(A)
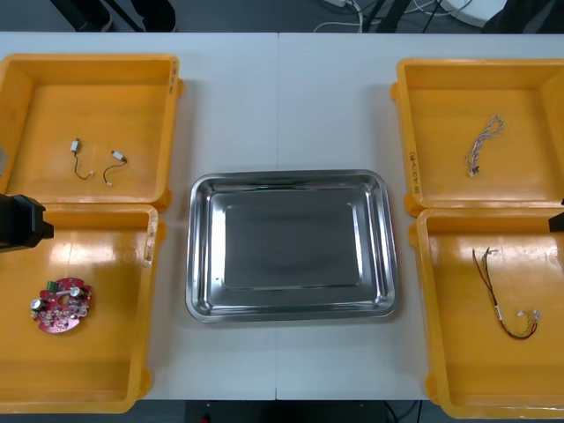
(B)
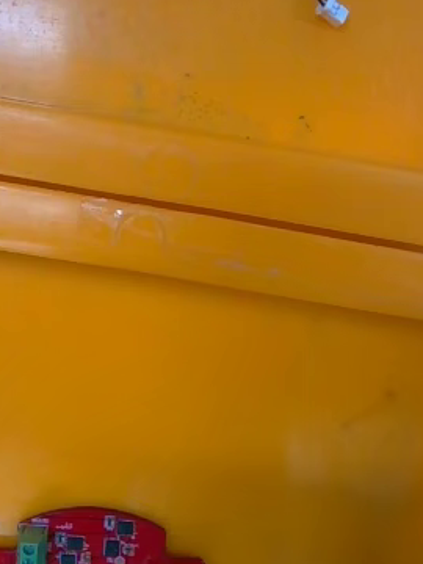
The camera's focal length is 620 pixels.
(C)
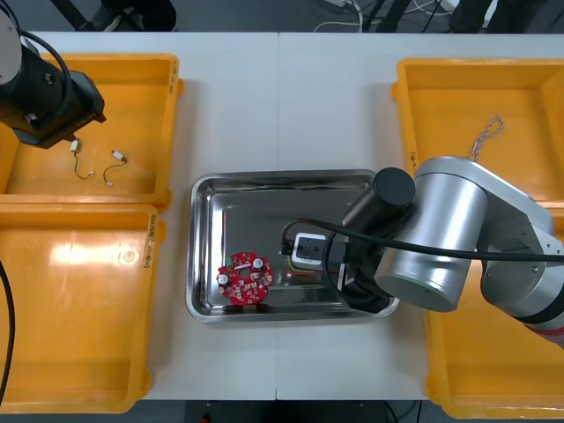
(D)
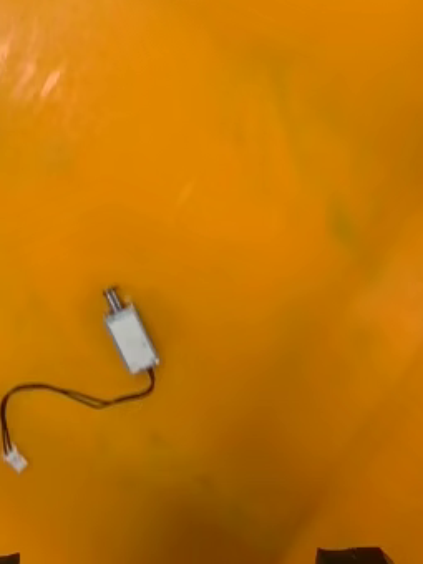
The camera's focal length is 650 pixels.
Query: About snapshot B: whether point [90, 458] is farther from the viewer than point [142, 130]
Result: Yes
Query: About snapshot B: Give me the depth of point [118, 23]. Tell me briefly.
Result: Point [118, 23] sits about 18.8 cm away.
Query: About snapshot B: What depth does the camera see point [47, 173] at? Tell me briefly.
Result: Around 13.1 cm.
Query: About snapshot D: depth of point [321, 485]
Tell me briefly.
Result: Estimated at 24.8 cm.
